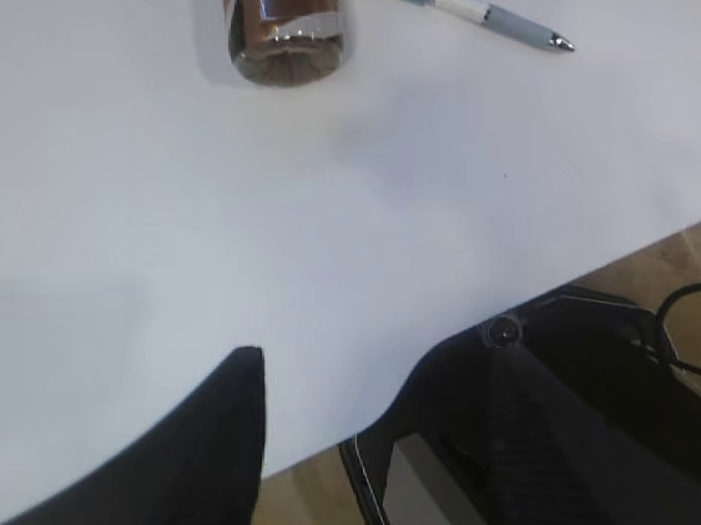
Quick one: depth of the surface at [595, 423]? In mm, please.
Approx. 88 mm
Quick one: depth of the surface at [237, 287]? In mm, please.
Approx. 332 mm
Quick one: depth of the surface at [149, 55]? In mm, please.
Approx. 334 mm
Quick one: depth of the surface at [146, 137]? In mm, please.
Approx. 332 mm
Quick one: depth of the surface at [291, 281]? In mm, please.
Approx. 334 mm
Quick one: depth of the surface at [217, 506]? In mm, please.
Approx. 91 mm
